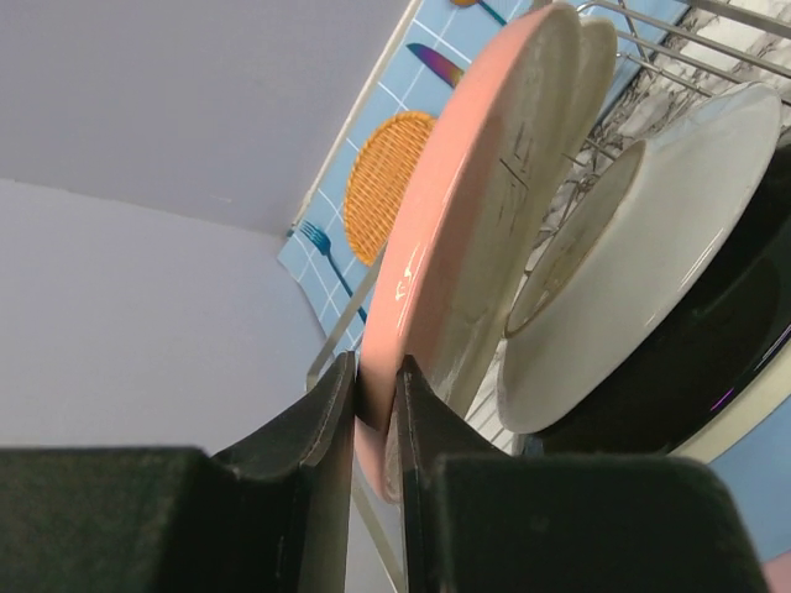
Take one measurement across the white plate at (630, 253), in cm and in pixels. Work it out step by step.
Actual span ≈ 18.2 cm
Edge pixels: (501, 413), (763, 85)
Apparent span = √((763 − 501)² + (413 − 85)²) = 420 px
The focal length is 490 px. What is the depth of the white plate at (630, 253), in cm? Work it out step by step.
Depth = focal length × actual span / apparent span = 490 × 18.2 / 420 = 21.2 cm
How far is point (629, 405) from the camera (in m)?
0.177
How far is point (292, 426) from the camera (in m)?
0.089
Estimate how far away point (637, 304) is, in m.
0.182
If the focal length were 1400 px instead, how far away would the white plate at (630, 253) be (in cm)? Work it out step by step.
Depth = focal length × actual span / apparent span = 1400 × 18.2 / 420 = 60.7 cm
